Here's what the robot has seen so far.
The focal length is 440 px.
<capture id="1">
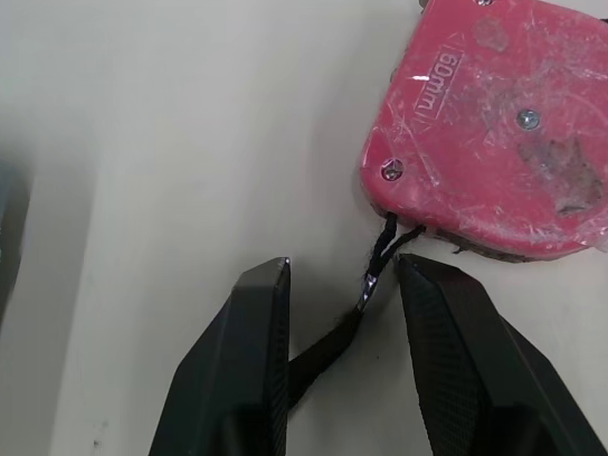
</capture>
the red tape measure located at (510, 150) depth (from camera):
3.7in
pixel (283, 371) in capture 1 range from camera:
3.1in
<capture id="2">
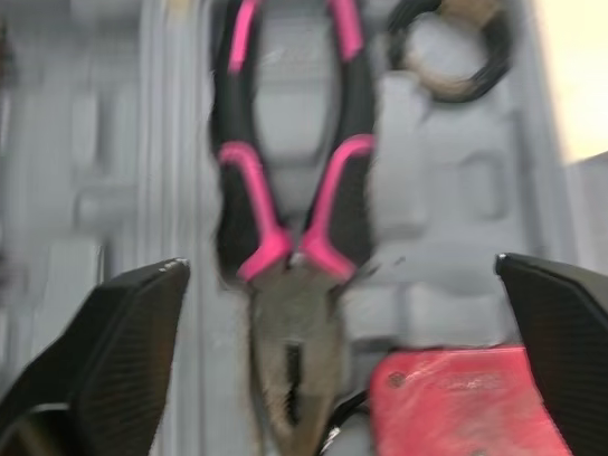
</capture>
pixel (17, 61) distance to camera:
6.7in
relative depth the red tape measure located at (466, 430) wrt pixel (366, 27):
-1.4in
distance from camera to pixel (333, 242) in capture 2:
5.5in
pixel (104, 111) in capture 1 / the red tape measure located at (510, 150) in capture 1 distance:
4.1in
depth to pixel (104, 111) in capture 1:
4.8in
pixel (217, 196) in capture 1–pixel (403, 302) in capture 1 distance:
2.1in
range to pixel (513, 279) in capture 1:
4.1in
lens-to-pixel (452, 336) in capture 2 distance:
5.6in
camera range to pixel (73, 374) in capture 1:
4.1in
